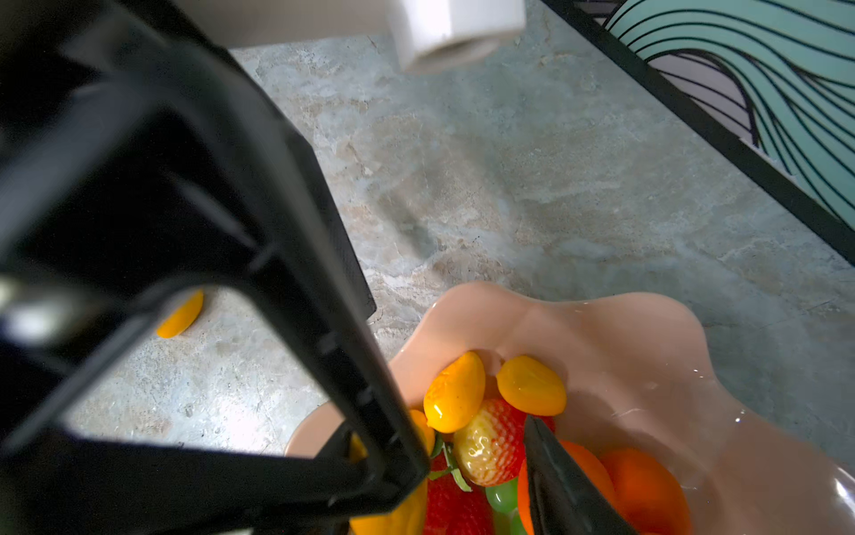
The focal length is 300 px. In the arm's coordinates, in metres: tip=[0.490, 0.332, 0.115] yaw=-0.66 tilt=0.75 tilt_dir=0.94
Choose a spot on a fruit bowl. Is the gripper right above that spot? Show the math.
Fruit bowl: at (624, 346)
Spot straight below the gripper: (436, 436)
Error right in the image ≈ 0.094 m
Error up in the image ≈ 0.029 m
Image right, in the arm's axes = (cos(yaw), sin(yaw)) = (cos(-0.66), sin(-0.66)) = (0.790, -0.613)
Image up, in the arm's axes = (-sin(yaw), cos(yaw)) = (0.613, 0.790)
Move = error right · image right + error up · image up = 0.094 · (0.790, -0.613) + 0.029 · (0.613, 0.790) = (0.092, -0.035) m
Target = tip + move = (0.490, 0.332) + (0.092, -0.035) = (0.582, 0.297) m
Distance to move = √(0.092² + (-0.035)²) = 0.098 m
Lined up (within 0.02 m)? 0.098 ≥ 0.02, so no
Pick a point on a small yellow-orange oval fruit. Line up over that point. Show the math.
Small yellow-orange oval fruit: at (182, 318)
Spot straight below the gripper: (436, 436)
Error right in the image ≈ -0.176 m
Error up in the image ≈ 0.044 m
Image right, in the arm's axes = (cos(yaw), sin(yaw)) = (cos(-0.66), sin(-0.66)) = (0.790, -0.613)
Image up, in the arm's axes = (-sin(yaw), cos(yaw)) = (0.613, 0.790)
Move = error right · image right + error up · image up = -0.176 · (0.790, -0.613) + 0.044 · (0.613, 0.790) = (-0.112, 0.143) m
Target = tip + move = (0.490, 0.332) + (-0.112, 0.143) = (0.378, 0.475) m
Distance to move = √((-0.112)² + 0.143²) = 0.182 m
Lined up before the move (within 0.02 m)? 0.182 ≥ 0.02, so no
